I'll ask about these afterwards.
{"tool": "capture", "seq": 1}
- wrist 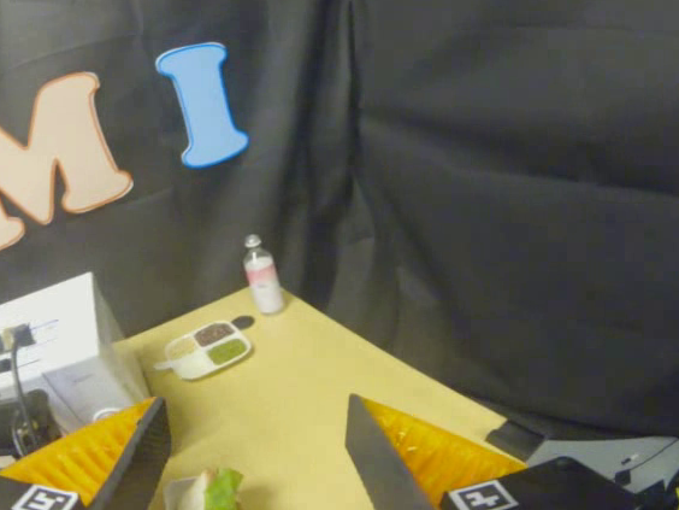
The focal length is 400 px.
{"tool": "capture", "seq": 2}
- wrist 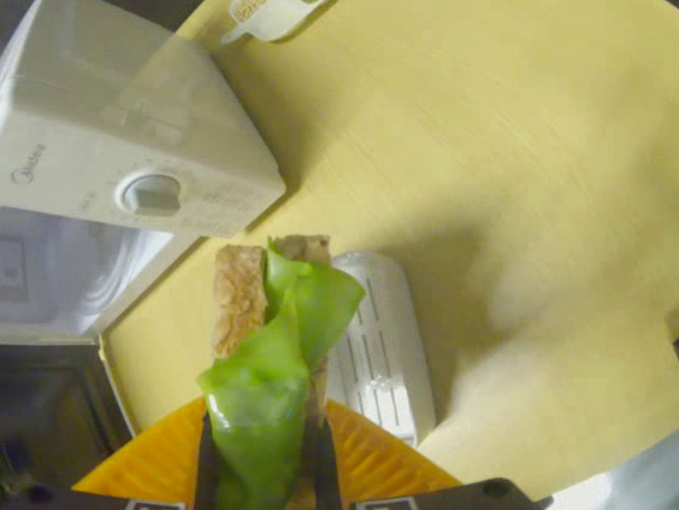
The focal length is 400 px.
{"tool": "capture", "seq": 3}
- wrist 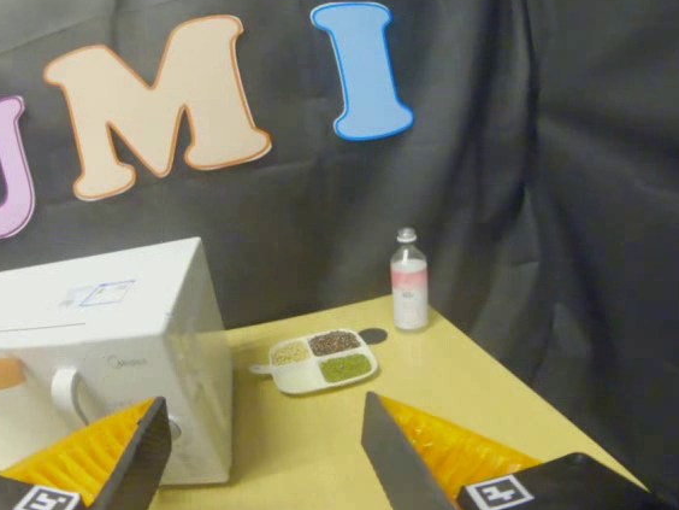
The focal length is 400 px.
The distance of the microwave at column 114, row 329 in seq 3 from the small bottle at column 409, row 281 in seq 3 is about 45.9 centimetres.
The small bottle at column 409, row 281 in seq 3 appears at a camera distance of 61.5 centimetres.
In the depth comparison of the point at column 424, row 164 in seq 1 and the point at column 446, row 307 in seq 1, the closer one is the point at column 424, row 164 in seq 1.
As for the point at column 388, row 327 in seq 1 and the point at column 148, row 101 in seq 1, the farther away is the point at column 388, row 327 in seq 1.
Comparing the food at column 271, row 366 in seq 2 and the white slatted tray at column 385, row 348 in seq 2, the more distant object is the white slatted tray.
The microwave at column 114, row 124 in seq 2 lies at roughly 17.9 centimetres from the camera.
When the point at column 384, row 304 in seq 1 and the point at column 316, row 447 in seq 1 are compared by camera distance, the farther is the point at column 384, row 304 in seq 1.
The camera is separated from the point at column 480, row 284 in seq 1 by 91.9 centimetres.
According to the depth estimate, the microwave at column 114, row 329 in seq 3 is 25.9 centimetres from the camera.
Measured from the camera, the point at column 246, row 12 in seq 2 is 37.5 centimetres away.
